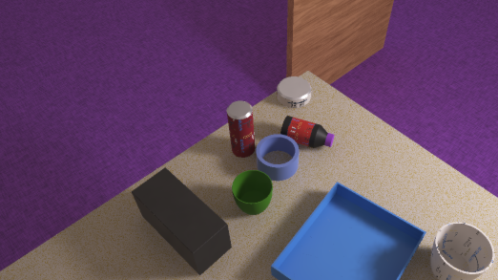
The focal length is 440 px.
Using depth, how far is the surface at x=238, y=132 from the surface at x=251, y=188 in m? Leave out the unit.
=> 0.121
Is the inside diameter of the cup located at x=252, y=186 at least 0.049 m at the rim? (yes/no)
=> yes
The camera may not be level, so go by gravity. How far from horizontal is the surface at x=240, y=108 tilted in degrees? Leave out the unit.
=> 0
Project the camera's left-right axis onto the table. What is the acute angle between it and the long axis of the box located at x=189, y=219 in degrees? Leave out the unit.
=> 46
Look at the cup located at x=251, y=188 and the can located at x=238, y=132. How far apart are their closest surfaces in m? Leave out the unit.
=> 0.081
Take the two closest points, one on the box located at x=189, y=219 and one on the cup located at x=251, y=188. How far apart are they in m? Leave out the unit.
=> 0.058
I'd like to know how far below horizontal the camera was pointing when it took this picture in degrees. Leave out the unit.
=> 50
